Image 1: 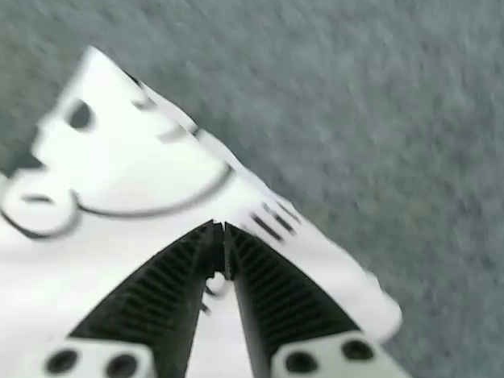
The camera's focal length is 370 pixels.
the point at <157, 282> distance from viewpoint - 4.0 inches
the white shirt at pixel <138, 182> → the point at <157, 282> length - 2.8 inches
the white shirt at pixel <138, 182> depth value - 6.4 inches
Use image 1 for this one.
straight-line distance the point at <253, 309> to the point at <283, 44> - 4.7 inches
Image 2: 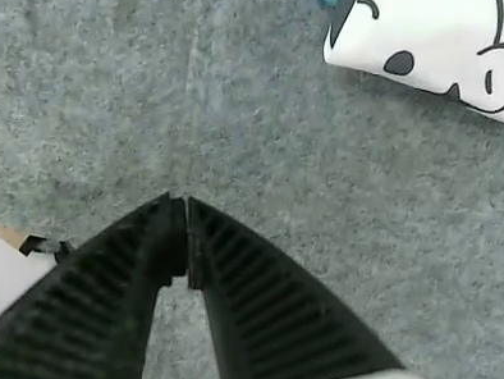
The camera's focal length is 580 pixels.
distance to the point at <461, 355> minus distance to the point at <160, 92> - 3.1 inches
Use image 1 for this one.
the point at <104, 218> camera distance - 6.2 inches
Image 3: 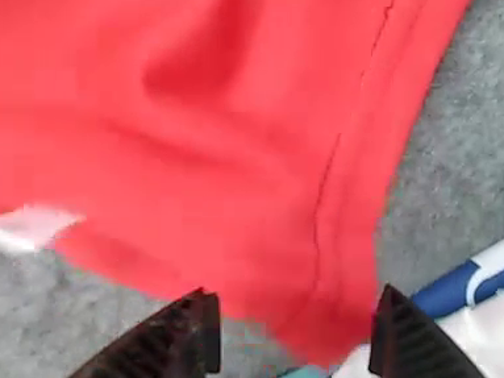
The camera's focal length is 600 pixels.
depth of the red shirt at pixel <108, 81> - 6.5 inches
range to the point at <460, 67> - 6.9 inches
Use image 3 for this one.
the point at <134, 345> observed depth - 4.5 inches
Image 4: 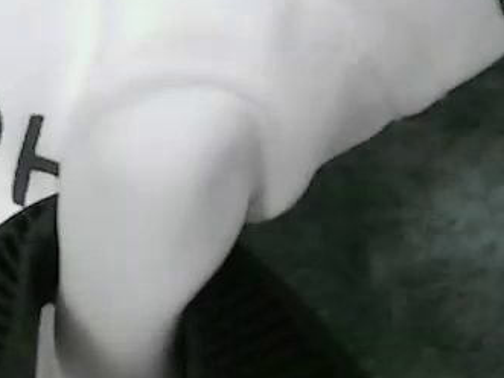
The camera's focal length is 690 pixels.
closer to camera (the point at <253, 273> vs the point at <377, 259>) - the point at <253, 273>
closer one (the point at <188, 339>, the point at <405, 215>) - the point at <188, 339>
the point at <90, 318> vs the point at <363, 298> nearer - the point at <90, 318>
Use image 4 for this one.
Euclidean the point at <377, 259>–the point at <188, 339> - 2.6 inches
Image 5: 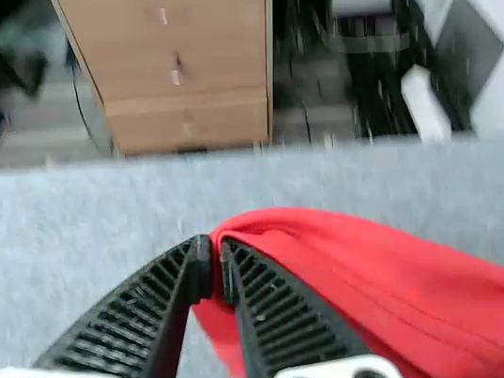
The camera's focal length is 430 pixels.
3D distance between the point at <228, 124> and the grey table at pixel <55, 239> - 35.7 inches
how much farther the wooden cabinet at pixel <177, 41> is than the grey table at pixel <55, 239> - 24.5 inches
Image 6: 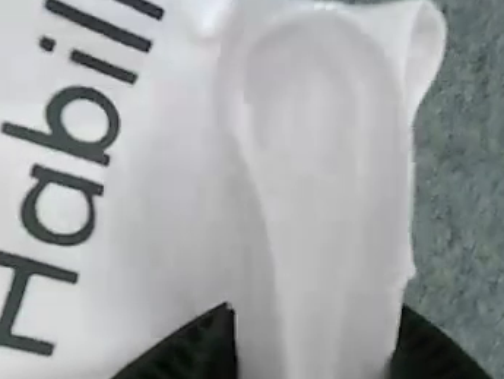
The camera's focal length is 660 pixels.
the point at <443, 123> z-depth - 8.6 inches
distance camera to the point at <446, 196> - 8.9 inches
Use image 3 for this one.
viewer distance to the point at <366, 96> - 6.6 inches
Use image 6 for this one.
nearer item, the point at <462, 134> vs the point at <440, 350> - the point at <440, 350>
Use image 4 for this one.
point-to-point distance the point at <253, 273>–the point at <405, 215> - 2.1 inches
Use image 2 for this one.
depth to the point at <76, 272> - 4.2 inches
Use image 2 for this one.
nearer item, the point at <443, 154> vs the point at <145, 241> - the point at <145, 241>
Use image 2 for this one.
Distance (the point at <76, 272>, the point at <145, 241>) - 0.6 inches
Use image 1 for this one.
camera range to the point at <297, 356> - 3.0 inches
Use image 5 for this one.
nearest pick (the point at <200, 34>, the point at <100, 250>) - the point at <100, 250>
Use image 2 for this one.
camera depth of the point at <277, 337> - 3.8 inches
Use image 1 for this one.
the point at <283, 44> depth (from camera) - 6.5 inches
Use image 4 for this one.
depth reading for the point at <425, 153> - 5.9 inches
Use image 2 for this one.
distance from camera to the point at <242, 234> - 4.9 inches
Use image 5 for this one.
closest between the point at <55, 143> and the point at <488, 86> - the point at <488, 86>
